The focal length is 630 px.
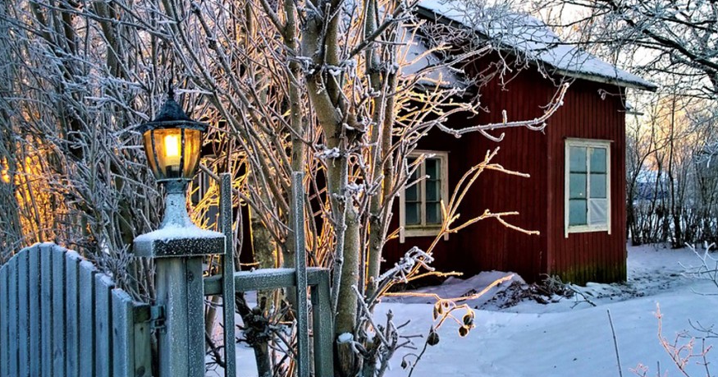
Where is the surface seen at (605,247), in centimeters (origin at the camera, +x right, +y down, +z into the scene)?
(453, 109, 1141)

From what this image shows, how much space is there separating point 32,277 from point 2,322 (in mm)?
687

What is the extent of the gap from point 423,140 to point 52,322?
28.5 feet

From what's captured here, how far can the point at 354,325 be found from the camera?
8.76 ft

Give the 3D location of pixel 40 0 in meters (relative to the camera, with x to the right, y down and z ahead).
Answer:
(-1.73, -1.02, 3.42)

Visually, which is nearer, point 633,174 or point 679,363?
point 679,363

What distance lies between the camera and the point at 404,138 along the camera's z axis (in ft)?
9.61

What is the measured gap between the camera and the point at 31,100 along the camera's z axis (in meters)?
4.00

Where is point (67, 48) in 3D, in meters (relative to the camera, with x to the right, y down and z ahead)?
(-1.85, -0.89, 4.01)

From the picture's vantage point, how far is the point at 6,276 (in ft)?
10.6

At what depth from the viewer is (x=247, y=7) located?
3467 millimetres

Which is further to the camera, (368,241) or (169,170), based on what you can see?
(368,241)

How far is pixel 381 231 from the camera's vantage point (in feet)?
9.51

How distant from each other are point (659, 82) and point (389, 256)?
15.9ft

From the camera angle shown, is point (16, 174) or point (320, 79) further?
point (16, 174)

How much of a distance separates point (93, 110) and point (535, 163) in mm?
8182

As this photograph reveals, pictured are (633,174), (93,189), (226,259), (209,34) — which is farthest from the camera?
(633,174)

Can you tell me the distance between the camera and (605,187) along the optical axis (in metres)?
11.4

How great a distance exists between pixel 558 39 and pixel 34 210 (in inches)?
246

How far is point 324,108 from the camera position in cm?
263

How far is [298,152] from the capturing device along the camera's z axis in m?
2.96

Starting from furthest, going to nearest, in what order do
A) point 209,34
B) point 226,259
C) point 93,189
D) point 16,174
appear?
point 16,174 > point 93,189 > point 209,34 > point 226,259

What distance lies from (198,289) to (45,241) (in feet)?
10.1
